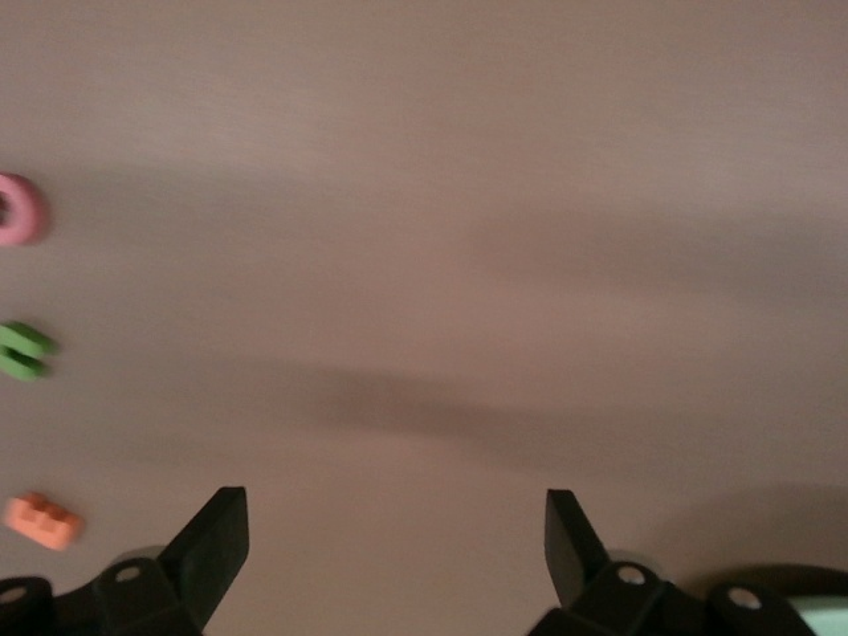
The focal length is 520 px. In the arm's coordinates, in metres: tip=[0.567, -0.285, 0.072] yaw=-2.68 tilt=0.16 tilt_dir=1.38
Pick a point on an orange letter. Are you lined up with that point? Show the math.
Orange letter: at (43, 520)
Where the gripper would land: (422, 419)
Offset right in the image ~ -0.206 m
Offset up in the image ~ -0.061 m
Image right, in the arm's axes = (cos(yaw), sin(yaw)) = (cos(-2.68), sin(-2.68)) = (-0.895, -0.445)
Image up, in the arm's axes = (-sin(yaw), cos(yaw)) = (0.445, -0.895)
Move = offset right * image right + offset up * image up = -0.206 * (-0.895, -0.445) + (-0.061) * (0.445, -0.895) = (0.157, 0.146) m
Goal = tip + move = (0.567, -0.285) + (0.157, 0.146) = (0.724, -0.139) m
Length of the move = sqrt(0.157**2 + 0.146**2) = 0.214 m
Lined up (within 0.02 m)? 0.214 >= 0.02, so no
